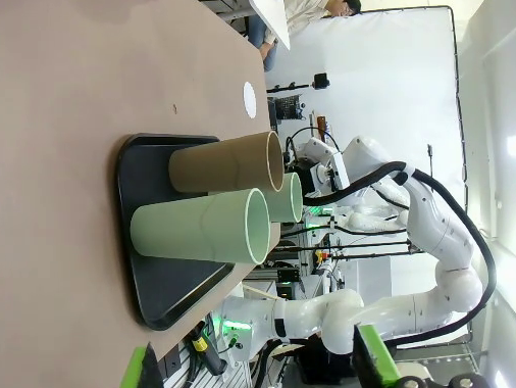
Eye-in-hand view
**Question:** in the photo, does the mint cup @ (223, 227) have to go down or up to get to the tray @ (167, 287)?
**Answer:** down

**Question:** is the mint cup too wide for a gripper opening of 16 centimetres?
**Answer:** no

